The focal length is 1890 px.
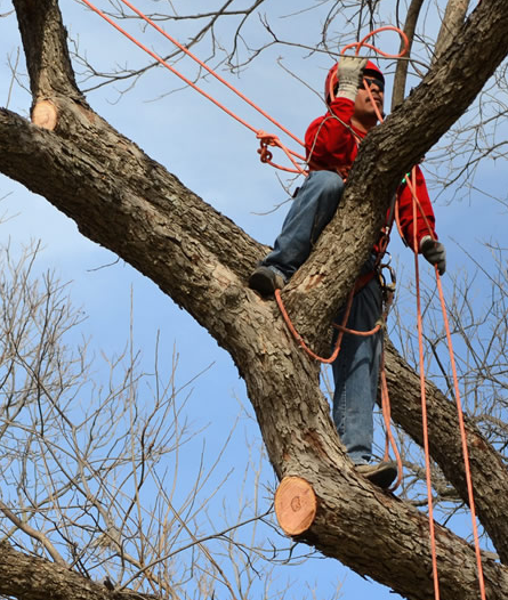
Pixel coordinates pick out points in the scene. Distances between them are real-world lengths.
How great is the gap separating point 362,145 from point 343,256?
452 mm

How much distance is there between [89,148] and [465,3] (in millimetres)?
2821

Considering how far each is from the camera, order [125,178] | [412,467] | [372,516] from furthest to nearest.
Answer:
[412,467] → [125,178] → [372,516]

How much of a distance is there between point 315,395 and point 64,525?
219 centimetres

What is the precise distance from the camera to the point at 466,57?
702cm

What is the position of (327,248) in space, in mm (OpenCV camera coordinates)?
(289, -206, 7491)

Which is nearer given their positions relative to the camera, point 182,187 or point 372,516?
point 372,516

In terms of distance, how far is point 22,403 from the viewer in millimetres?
14760

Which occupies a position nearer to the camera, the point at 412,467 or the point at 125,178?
the point at 125,178

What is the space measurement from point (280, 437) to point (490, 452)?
7.83 ft

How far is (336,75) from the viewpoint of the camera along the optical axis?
8.17 m

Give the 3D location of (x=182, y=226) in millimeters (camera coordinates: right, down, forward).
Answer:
(-322, -330, 8477)

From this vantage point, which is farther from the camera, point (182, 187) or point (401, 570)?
point (182, 187)

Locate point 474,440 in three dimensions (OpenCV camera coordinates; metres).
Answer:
(1.05, 0.67, 9.01)

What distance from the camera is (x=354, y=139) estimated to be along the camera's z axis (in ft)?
26.7

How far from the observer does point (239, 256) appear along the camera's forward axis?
8.48 meters

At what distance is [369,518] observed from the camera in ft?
22.1

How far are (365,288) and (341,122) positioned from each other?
761 millimetres

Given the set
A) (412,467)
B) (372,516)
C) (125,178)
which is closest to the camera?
(372,516)

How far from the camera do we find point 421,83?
24.0 ft

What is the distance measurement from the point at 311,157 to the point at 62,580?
2045 mm

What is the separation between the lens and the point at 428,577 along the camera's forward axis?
710 centimetres

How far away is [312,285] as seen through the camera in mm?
7369
